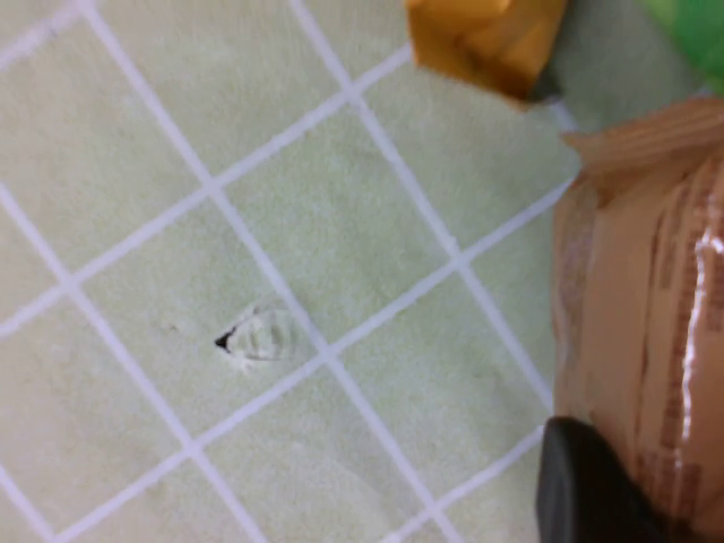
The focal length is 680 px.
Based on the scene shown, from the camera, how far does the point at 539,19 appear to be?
13.0 cm

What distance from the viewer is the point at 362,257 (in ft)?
0.55

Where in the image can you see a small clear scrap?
(263, 333)

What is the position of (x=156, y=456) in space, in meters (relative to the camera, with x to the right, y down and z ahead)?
(-0.049, 0.041, 0.166)

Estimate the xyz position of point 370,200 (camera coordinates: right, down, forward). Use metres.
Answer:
(0.003, -0.021, 0.166)

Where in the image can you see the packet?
[645,284]

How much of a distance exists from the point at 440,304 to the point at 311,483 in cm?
5.5

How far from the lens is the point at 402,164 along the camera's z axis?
0.17 metres

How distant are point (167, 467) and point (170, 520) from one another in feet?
0.04

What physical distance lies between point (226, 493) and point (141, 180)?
0.08 meters

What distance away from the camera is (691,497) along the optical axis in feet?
0.28

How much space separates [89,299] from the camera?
161mm

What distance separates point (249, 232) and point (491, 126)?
6.4 centimetres

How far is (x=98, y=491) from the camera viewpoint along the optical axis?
0.542 feet

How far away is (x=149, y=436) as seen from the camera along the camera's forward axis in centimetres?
16.5

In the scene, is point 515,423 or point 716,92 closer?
point 716,92

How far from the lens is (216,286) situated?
16.4 centimetres
